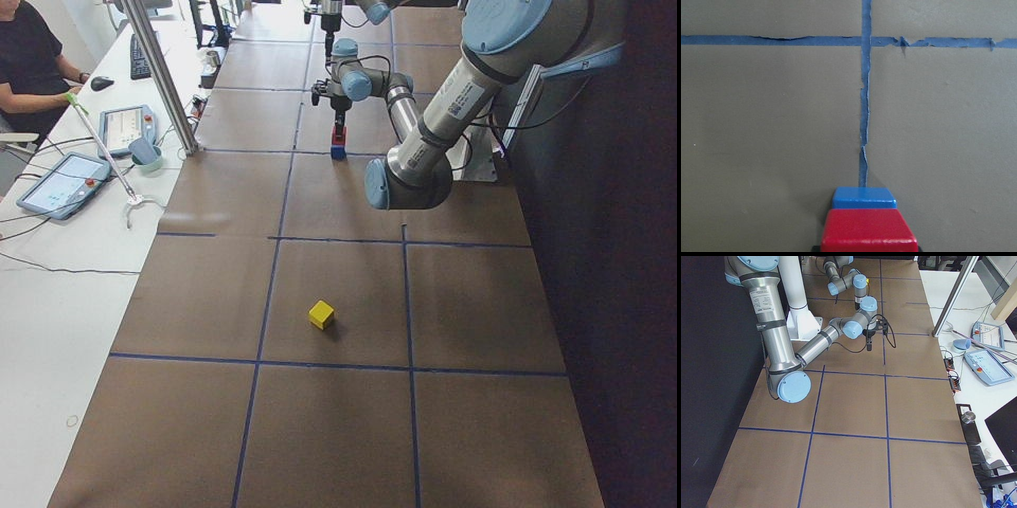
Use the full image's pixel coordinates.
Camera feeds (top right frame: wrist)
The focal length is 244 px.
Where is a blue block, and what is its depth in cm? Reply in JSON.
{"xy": [864, 198], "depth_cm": 19.4}
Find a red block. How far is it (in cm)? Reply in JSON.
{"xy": [869, 230], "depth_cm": 14.5}
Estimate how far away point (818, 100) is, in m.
0.242
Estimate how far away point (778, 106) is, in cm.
24.2
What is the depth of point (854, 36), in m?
0.244
